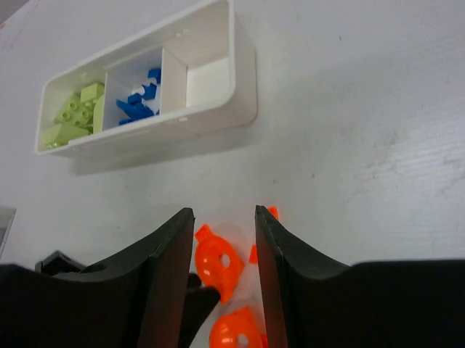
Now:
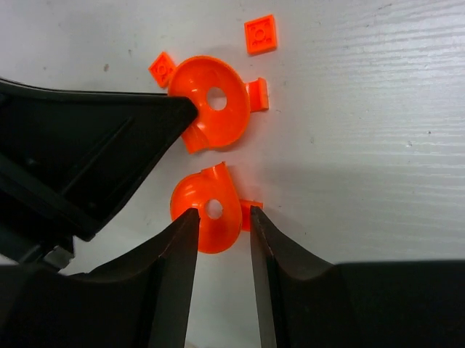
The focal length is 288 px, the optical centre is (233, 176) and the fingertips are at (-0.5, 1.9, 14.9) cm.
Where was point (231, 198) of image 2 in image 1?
[254, 333]
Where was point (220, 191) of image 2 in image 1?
[246, 328]
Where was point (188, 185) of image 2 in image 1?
[222, 324]
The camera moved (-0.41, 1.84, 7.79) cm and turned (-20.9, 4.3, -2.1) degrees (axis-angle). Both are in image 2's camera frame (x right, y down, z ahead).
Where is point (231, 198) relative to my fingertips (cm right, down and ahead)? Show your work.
Match in image 1: (254, 333)
Lens distortion: small, but the point shifts too little to triangulate reliably
Depth by eye ≈ 16.0 cm
Right of the camera = (x - centre x) × depth / focal length = (231 - 233) × 16.0 / 288 = -0.1 cm
Down from the camera = (y - centre y) × depth / focal length = (198 - 176) × 16.0 / 288 = 1.2 cm
From the fingertips = (right, down, depth) - fingertips = (-0.1, 1.2, 16.0) - (-0.5, 1.9, 14.9) = (0.4, -0.7, 1.1) cm
Between the fingers? maybe
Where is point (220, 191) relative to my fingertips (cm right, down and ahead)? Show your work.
Match in image 1: (246, 328)
Lens distortion: small, but the point shifts too little to triangulate reliably
Depth by eye ≈ 16.1 cm
Right of the camera = (x - centre x) × depth / focal length = (220 - 233) × 16.1 / 288 = -0.7 cm
Down from the camera = (y - centre y) × depth / focal length = (191 - 176) × 16.1 / 288 = 0.8 cm
From the fingertips = (right, down, depth) - fingertips = (-0.7, 0.8, 16.1) - (-0.5, 1.9, 14.9) = (-0.2, -1.1, 1.2) cm
Between the fingers? no
